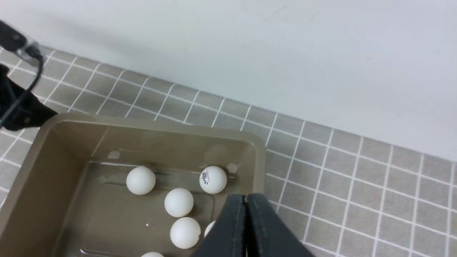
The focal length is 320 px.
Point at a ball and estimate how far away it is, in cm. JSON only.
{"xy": [140, 181], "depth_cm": 47.3}
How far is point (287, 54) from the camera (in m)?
0.415
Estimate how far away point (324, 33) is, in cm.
35.9
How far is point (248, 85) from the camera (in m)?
0.514
